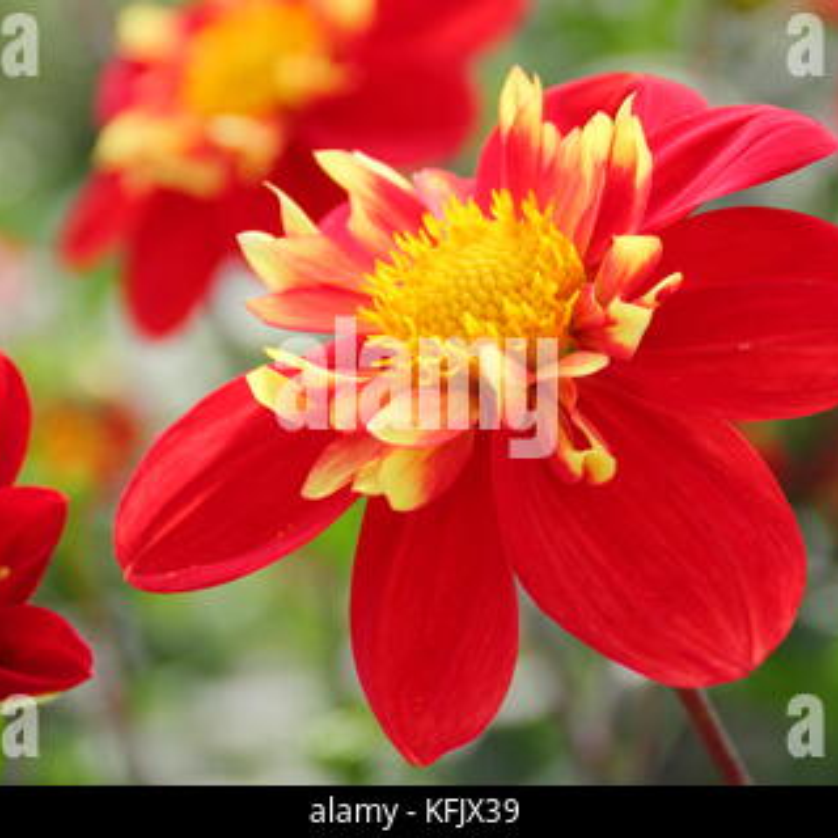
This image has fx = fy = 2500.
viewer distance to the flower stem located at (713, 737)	30 centimetres
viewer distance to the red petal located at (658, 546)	29 centimetres
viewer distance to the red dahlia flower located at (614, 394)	30 centimetres
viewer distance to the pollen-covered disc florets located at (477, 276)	30 centimetres
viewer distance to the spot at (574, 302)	29 centimetres
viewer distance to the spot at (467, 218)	31 centimetres
